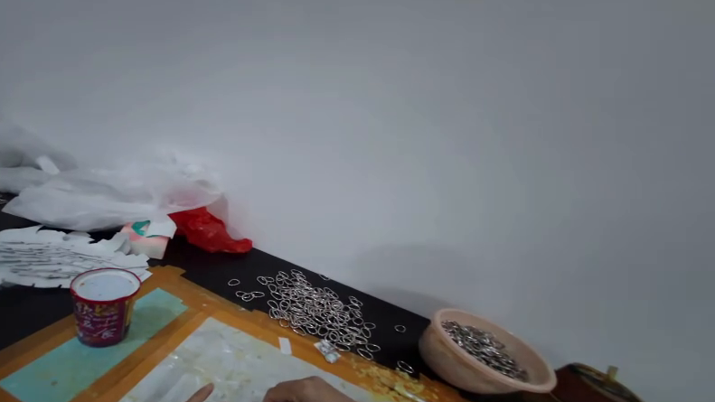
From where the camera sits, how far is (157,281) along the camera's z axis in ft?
1.35

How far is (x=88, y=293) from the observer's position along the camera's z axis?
0.21m

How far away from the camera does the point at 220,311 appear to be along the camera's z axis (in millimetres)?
406

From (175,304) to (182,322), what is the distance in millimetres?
48

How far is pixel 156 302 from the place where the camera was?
1.175 feet

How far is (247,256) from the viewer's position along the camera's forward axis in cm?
62.7

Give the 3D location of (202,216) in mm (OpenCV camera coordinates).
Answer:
(-328, 33, 573)

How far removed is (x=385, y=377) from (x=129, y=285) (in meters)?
0.43

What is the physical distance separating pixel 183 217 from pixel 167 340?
14.01 inches

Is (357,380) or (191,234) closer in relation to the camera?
(357,380)

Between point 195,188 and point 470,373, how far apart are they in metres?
0.66

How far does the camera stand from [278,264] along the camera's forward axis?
26.10 inches

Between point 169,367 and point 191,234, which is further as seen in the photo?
point 191,234

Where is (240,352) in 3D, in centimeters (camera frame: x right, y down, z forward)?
(-15.3, 29.0, 34.4)

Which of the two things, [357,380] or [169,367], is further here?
[357,380]

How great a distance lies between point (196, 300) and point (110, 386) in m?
0.21

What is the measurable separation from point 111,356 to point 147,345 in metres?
0.05

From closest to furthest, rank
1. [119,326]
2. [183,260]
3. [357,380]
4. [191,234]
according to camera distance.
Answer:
[119,326], [357,380], [183,260], [191,234]

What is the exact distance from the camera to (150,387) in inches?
9.04

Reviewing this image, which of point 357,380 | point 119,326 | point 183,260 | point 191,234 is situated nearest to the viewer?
point 119,326

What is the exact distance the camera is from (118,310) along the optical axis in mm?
234

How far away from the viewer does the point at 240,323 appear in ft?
1.31

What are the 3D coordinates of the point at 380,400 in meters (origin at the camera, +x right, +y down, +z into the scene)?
(0.045, 0.375, 0.384)
